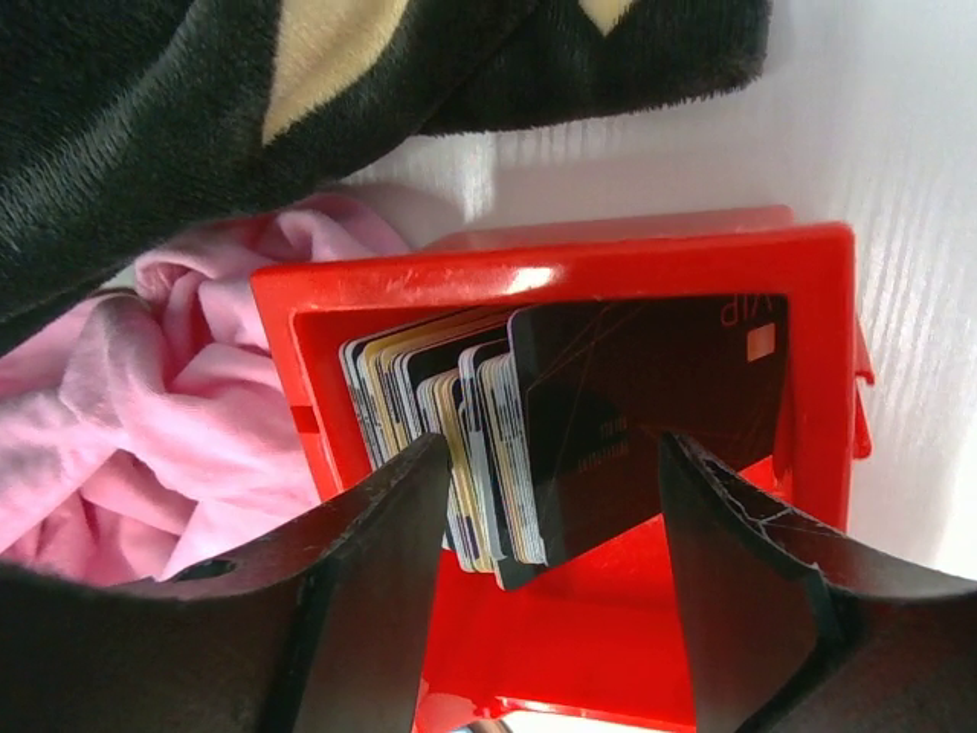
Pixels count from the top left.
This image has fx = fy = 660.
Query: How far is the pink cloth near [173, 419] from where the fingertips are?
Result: 10.7 centimeters
